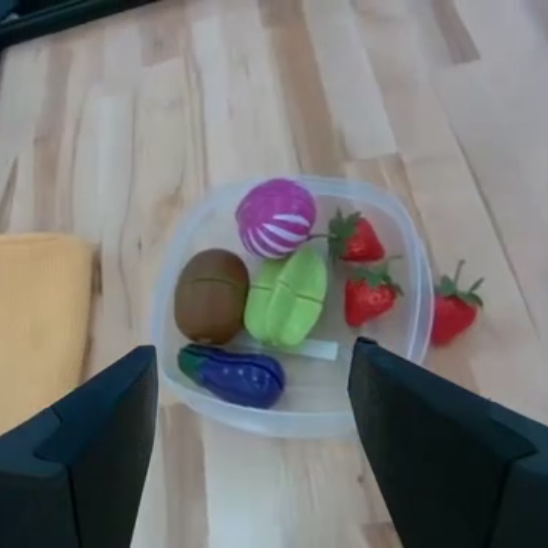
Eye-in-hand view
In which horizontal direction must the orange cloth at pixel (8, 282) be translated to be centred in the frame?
Right
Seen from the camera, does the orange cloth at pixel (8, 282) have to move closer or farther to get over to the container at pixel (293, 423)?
Closer
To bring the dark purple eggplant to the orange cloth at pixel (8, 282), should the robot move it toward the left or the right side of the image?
Left
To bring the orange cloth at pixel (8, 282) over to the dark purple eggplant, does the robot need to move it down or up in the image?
Down
